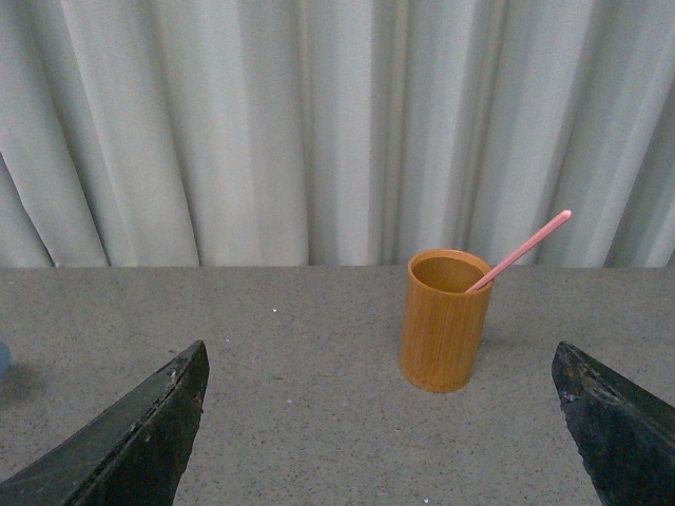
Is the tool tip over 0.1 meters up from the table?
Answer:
Yes.
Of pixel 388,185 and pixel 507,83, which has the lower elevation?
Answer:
Pixel 388,185.
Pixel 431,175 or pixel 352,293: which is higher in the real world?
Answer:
Pixel 431,175.
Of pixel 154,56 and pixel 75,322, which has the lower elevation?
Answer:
Pixel 75,322.
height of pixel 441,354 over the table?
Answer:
0.055 meters.
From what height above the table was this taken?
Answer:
0.349 meters.
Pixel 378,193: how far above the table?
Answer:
0.112 meters.
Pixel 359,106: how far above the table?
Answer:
0.235 meters.
